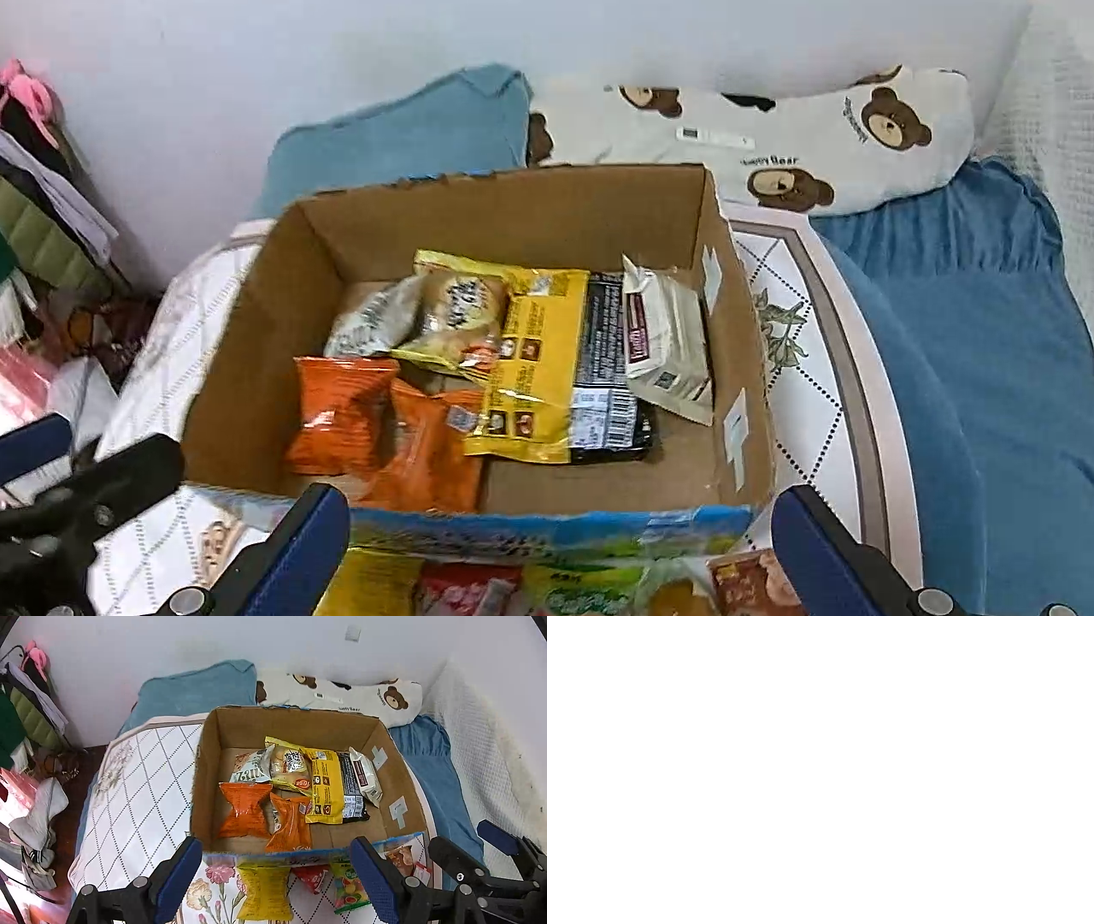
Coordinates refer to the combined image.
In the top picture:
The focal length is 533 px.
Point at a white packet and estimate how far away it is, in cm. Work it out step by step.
Location: (666, 341)
Endpoints: (626, 343), (706, 341)
Size in the image = sqrt((706 - 626)**2 + (343 - 341)**2) = 80 px
Actual size ~ 5.4 cm
Depth = focal length * actual size / size in the image = 533 * 5.4 / 80 = 36.0 cm
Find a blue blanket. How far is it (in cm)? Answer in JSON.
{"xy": [1016, 374], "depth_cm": 63.4}
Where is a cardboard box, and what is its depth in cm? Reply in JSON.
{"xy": [239, 349], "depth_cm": 32.2}
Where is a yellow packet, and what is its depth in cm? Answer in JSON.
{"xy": [533, 358], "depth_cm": 34.5}
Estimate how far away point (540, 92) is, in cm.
109.8
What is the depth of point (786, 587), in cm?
27.8
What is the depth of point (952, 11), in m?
0.77
